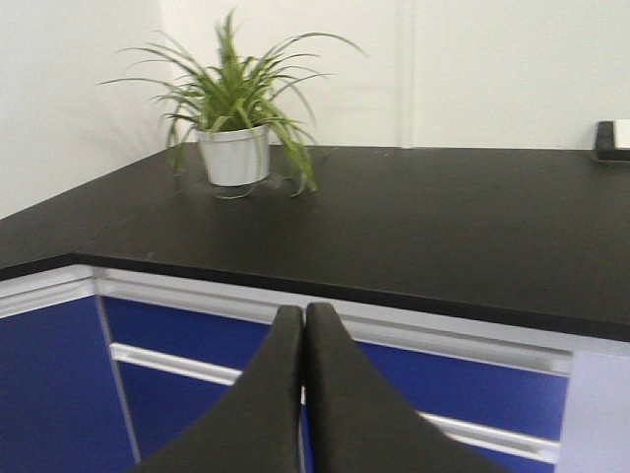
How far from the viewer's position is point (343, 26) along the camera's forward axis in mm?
1262

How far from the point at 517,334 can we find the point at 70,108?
1063 mm

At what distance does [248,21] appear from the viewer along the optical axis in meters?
1.35

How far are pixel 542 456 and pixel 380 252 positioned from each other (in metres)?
0.35

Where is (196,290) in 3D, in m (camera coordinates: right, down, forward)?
(-0.176, 0.124, 0.803)

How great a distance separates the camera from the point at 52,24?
108.8 cm

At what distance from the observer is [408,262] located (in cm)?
71.3

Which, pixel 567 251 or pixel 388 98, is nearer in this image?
pixel 567 251

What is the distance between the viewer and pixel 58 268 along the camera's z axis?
0.86m

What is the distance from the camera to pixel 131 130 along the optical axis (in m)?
1.36

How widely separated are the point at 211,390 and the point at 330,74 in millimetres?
860

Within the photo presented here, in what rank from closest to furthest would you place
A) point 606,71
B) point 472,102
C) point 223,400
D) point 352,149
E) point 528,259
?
point 223,400
point 528,259
point 606,71
point 472,102
point 352,149

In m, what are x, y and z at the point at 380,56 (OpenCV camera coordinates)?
(0.200, -0.409, 1.254)

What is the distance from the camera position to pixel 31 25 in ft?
3.40

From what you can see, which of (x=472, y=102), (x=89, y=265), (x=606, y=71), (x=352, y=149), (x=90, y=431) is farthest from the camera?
(x=352, y=149)

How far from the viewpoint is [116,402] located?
0.98m

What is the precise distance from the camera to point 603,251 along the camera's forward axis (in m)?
0.69

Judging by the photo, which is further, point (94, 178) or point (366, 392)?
point (94, 178)

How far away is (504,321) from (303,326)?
557 millimetres

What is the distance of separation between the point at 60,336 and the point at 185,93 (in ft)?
1.83

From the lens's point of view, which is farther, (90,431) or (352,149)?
(352,149)

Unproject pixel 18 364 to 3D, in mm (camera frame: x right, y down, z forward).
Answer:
(-516, 269, 887)

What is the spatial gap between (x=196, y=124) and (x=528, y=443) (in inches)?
33.97
